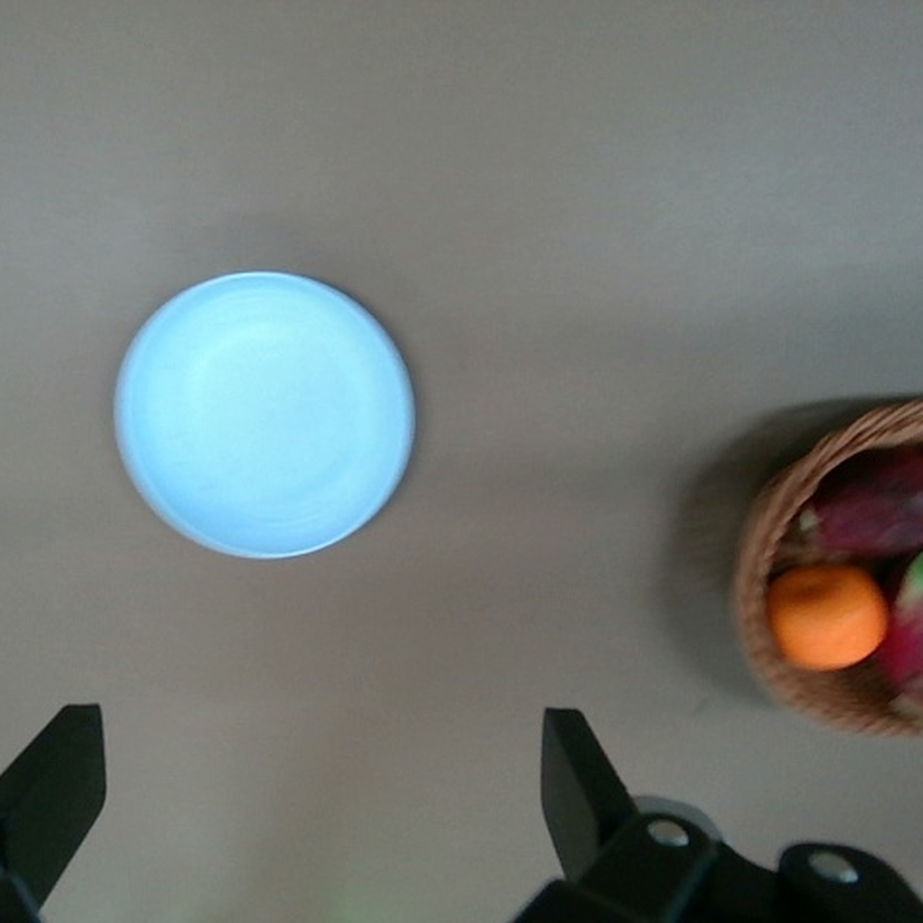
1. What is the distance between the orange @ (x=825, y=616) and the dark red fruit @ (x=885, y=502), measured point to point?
Roughly 8.5 centimetres
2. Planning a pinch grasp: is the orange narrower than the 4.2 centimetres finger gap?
Nope
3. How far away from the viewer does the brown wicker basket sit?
Roughly 49.7 centimetres
